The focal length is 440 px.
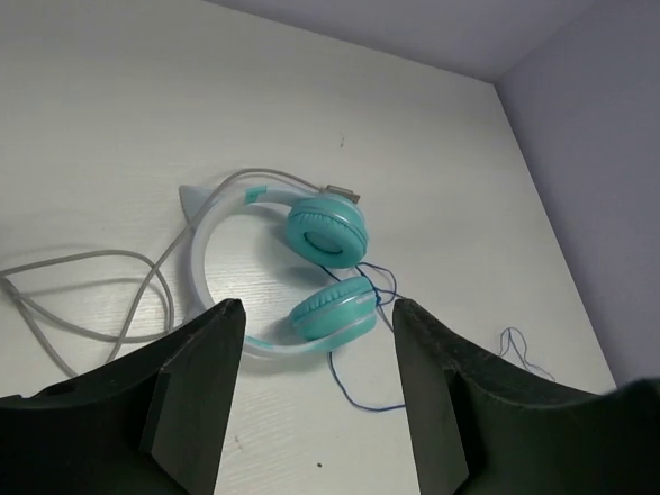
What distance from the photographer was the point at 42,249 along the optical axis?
13.85 inches

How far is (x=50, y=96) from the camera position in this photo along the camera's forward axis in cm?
40.2

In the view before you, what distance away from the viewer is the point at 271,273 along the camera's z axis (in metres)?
0.457

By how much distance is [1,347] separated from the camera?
31.4 centimetres

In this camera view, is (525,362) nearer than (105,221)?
No

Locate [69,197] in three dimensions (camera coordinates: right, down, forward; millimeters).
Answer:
(-224, -43, 377)

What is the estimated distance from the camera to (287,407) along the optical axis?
41.1 cm

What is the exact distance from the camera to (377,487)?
16.83 inches

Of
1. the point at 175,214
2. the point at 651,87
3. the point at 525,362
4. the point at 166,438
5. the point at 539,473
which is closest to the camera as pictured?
the point at 539,473

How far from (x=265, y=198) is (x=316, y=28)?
0.338 meters

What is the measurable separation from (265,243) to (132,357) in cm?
37.5

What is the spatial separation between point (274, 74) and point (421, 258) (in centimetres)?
30.5

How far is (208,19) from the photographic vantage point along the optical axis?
1.784 feet

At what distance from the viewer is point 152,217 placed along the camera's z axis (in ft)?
1.348

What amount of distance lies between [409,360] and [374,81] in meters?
0.635

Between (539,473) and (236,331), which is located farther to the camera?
(236,331)

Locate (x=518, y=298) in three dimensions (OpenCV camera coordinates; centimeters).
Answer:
(29.1, 7.9, 67.1)

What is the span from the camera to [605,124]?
75.1cm

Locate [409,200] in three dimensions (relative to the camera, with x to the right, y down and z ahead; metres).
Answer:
(0.112, -0.065, 0.618)

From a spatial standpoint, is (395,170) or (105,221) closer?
(105,221)

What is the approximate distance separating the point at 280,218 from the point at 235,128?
0.116 m

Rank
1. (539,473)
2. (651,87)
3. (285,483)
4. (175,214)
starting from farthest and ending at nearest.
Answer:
(651,87) > (175,214) > (285,483) > (539,473)

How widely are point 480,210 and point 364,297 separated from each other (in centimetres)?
37.8
